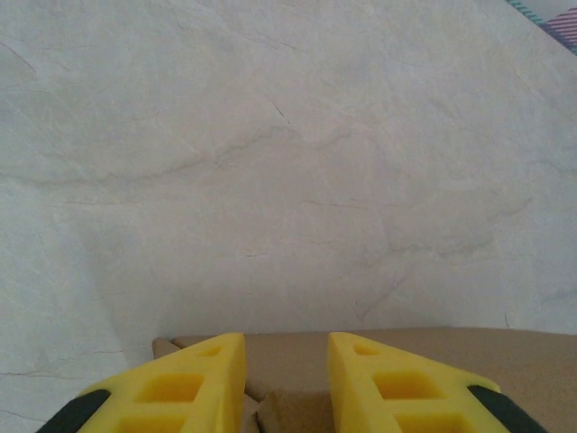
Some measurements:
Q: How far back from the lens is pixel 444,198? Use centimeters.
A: 36.0 cm
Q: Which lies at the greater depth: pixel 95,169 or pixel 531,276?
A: pixel 531,276
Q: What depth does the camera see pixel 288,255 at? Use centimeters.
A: 27.2 cm
